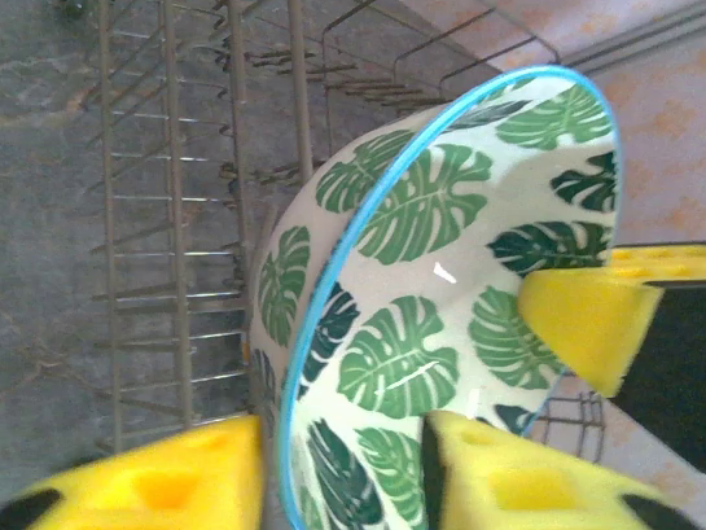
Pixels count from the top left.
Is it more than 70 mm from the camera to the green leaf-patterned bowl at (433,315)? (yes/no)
yes

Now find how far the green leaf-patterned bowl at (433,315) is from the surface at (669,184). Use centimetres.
I get 70.6 cm.

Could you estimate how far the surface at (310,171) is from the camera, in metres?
The camera is 0.178 m from the surface at (310,171).

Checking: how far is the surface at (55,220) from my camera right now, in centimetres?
Close to 33.4 cm.

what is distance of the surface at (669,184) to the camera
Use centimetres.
Around 72.7 cm.

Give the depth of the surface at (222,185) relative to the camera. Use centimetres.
43.3 cm.

